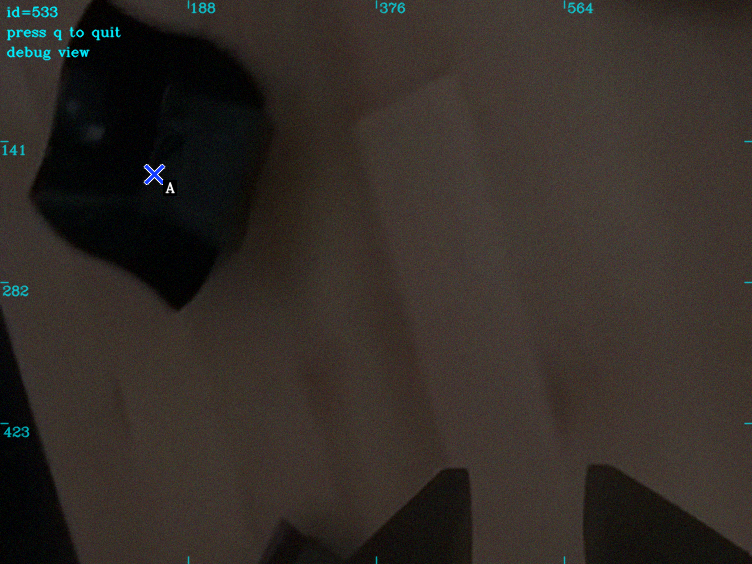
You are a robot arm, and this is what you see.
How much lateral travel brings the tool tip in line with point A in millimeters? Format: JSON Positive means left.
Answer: {"left_mm": 121}
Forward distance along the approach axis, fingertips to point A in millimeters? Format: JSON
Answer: {"result_mm": 162}
